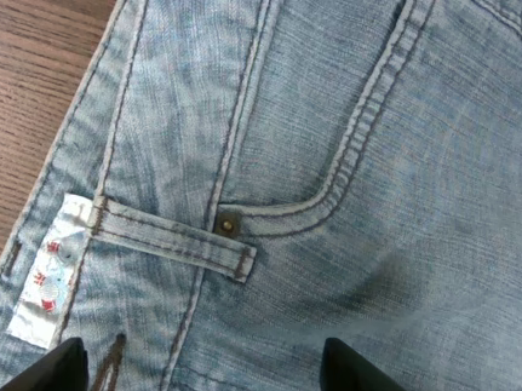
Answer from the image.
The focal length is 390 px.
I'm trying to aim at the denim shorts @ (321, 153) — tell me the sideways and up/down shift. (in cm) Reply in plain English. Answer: Approximately 4.4 centimetres right and 2.9 centimetres up.
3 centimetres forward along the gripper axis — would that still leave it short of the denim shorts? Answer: Yes
